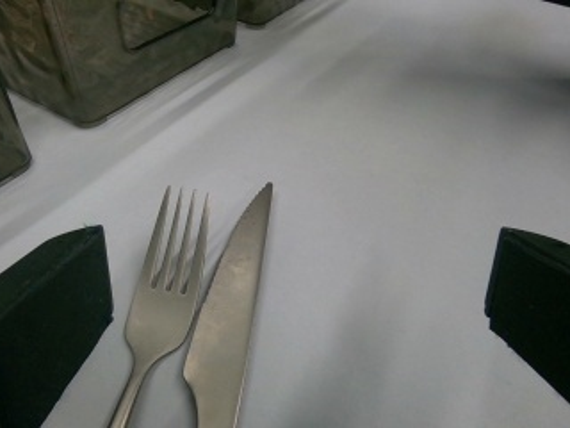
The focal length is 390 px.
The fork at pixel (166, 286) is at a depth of 15 cm.
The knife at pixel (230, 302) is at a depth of 15 cm.
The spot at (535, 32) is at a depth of 39 cm.
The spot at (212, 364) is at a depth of 13 cm.
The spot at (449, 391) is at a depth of 14 cm.
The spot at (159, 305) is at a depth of 14 cm.
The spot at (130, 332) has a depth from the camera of 14 cm.
